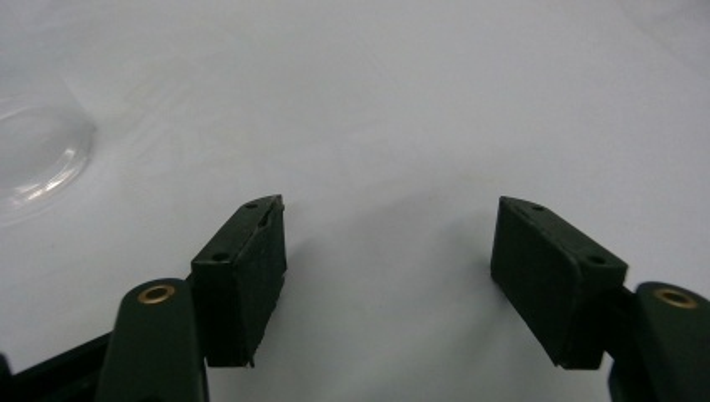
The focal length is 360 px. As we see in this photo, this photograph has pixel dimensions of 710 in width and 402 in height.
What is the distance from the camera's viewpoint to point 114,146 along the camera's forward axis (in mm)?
145

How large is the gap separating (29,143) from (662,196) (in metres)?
0.24

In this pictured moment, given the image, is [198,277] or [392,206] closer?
[198,277]

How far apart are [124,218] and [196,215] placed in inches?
1.01

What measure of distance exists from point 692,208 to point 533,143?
57 mm

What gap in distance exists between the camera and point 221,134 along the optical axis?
0.15 m

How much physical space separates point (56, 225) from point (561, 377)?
6.81 inches

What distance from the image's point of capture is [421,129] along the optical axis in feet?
0.48

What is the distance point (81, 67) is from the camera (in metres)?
0.17

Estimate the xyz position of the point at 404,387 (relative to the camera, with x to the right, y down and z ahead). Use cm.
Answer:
(1.4, 5.3, 10.3)

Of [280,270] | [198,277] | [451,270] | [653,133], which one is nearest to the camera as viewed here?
[198,277]

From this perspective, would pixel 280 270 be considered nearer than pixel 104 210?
Yes

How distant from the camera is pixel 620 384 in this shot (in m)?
0.06

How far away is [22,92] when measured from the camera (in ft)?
0.52

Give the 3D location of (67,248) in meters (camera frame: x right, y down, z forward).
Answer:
(-0.099, 0.016, 0.124)

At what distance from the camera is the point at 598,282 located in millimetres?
64

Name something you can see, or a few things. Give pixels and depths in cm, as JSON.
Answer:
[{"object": "table", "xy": [389, 243], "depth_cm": 12.4}]

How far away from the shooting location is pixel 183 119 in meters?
0.15
